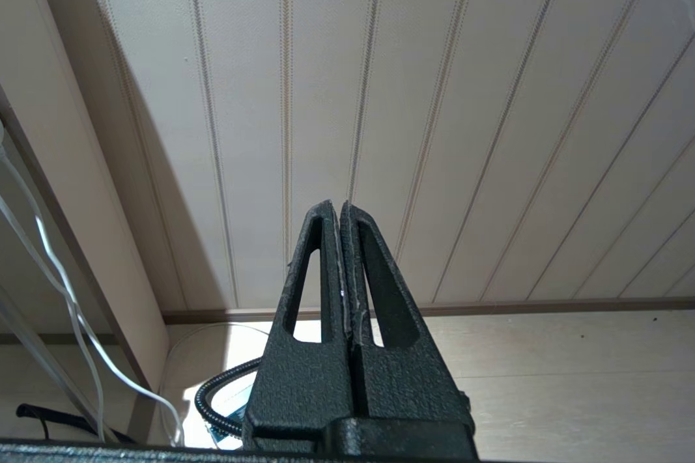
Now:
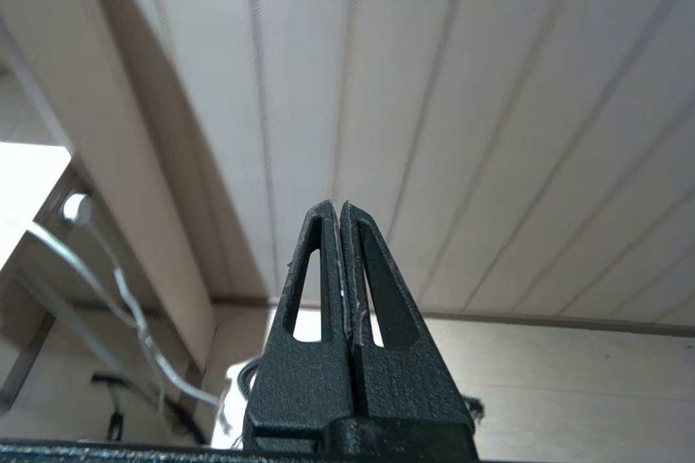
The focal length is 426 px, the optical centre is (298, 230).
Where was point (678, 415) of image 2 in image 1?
[662, 387]
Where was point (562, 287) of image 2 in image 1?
[528, 260]
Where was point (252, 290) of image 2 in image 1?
[208, 301]
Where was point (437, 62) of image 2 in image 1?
out of view
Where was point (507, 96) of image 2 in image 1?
[446, 27]
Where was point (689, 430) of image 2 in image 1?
[676, 400]
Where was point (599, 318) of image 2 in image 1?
[568, 296]
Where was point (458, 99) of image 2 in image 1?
[399, 34]
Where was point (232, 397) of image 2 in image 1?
[191, 418]
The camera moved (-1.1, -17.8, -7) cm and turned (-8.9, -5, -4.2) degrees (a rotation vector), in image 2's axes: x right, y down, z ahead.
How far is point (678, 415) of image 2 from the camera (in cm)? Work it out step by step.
In image 1: (662, 387)
Lens distortion: small
With the camera's turn undone = (662, 387) rotated by (8.9, 5, 4.2) degrees = (699, 353)
Shift in y = 353 - 415 = -62 px
Pixels from centre = 353 - 230 = 123 px
Depth = (focal length * move down - pixels from centre * move ahead) / shift = (426 * (-17.8) - 123 * (-7)) / (-62) = (-7582.8 - (-861)) / (-62) = -6721.8 / (-62) = 108.4 cm
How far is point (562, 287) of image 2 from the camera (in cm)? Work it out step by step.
In image 1: (528, 260)
Lens distortion: small
With the camera's turn undone = (528, 260) rotated by (8.9, 5, 4.2) degrees = (577, 213)
Shift in y = 213 - 287 = -74 px
Pixels from centre = 213 - 230 = -17 px
Depth = (focal length * move down - pixels from centre * move ahead) / shift = (426 * (-17.8) - (-17) * (-7)) / (-74) = (-7582.8 - 119) / (-74) = -7701.8 / (-74) = 104.1 cm
